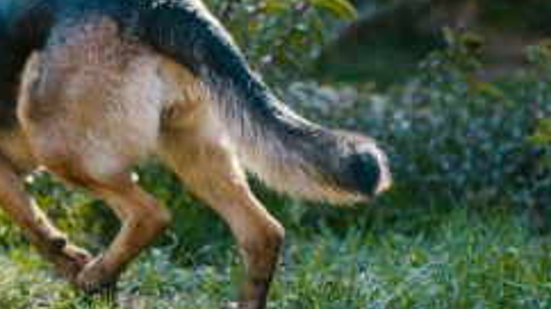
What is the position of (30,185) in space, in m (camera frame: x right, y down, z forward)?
(-1.29, 0.16, 6.81)

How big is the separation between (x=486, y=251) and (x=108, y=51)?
1.99m

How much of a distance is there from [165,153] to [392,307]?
3.58ft

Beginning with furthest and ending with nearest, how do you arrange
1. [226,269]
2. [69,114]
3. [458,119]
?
[458,119]
[226,269]
[69,114]

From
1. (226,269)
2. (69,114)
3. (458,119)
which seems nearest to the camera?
(69,114)

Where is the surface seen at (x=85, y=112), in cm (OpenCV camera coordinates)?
(-72, -16, 492)

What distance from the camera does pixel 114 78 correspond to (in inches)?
191

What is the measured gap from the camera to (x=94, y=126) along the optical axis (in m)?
4.93

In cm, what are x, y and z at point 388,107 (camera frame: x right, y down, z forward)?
(66, -27, 765)

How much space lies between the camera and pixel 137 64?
487 centimetres

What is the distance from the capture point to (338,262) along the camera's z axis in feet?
19.4

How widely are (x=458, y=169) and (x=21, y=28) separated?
118 inches

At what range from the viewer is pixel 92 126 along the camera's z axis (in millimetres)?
4931

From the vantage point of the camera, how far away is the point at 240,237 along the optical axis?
517cm

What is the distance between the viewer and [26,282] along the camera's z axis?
5826mm

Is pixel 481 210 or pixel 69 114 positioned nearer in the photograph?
pixel 69 114

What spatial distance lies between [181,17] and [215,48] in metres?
0.19

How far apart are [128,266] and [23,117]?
1.06 m

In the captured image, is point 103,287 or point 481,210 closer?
point 103,287

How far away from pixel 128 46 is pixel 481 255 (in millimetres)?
1856

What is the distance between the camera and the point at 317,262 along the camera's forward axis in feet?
19.0

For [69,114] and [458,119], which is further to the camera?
[458,119]

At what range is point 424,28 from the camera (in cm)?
1593
